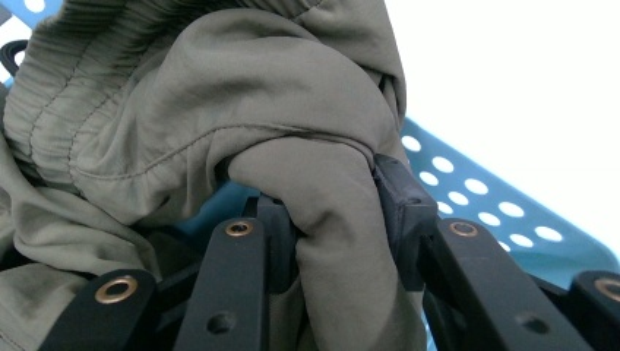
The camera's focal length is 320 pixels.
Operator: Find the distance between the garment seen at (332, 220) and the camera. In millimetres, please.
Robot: That's 80 millimetres.
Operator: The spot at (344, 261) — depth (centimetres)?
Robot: Estimated at 7.6 centimetres.
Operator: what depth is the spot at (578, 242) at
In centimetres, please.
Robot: Depth: 11.0 centimetres.
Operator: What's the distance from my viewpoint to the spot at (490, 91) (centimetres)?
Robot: About 21.1 centimetres from the camera.
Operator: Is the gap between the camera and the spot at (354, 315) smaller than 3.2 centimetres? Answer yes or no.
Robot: No
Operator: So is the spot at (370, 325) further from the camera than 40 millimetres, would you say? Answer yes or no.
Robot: Yes
